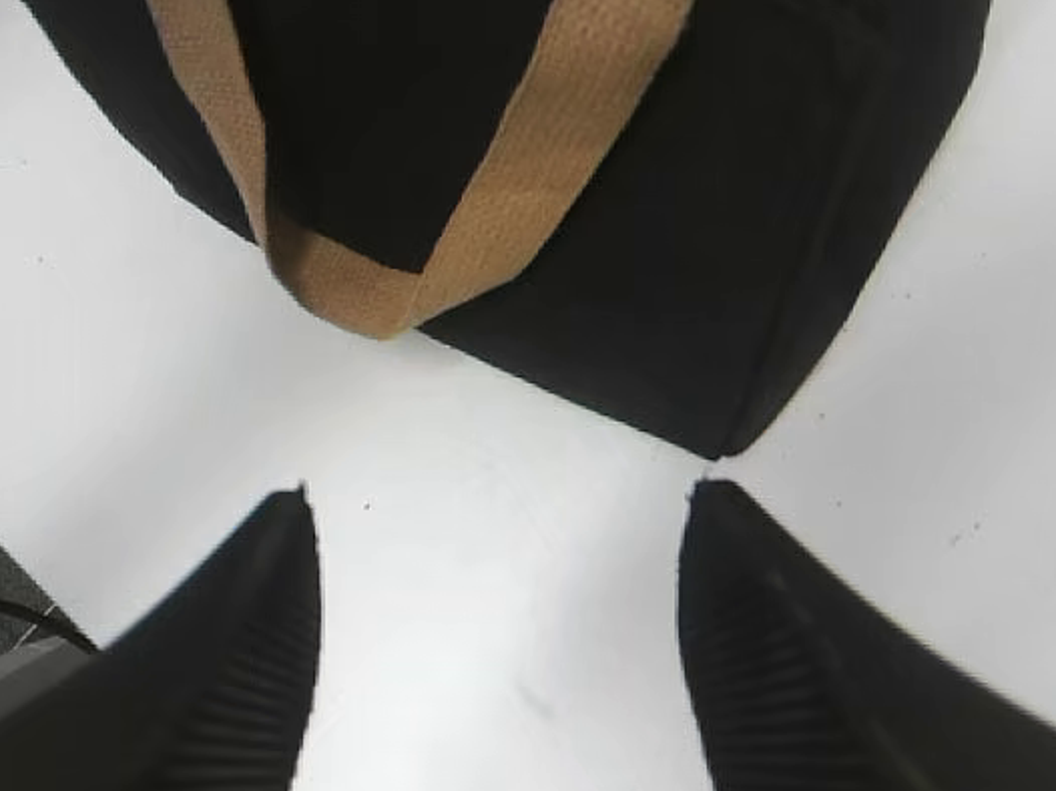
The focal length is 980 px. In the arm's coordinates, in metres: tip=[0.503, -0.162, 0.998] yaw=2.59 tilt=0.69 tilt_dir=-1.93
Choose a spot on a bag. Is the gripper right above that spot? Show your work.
Bag: pixel (526, 139)
Where the gripper would land: (590, 596)
Offset right in the image ~ -0.004 m
Offset up in the image ~ 0.098 m
Image right, in the arm's axes = (cos(yaw), sin(yaw)) = (cos(2.59), sin(2.59)) = (-0.852, 0.524)
Image up, in the arm's axes = (-sin(yaw), cos(yaw)) = (-0.524, -0.852)
Move = offset right * image right + offset up * image up = -0.004 * (-0.852, 0.524) + 0.098 * (-0.524, -0.852) = (-0.048, -0.086) m
New position = tip + move = (0.503, -0.162) + (-0.048, -0.086) = (0.455, -0.248) m
Distance to move = sqrt((-0.048)**2 + (-0.086)**2) = 0.098 m
Lined up (within 0.02 m)? 0.098 >= 0.02, so no
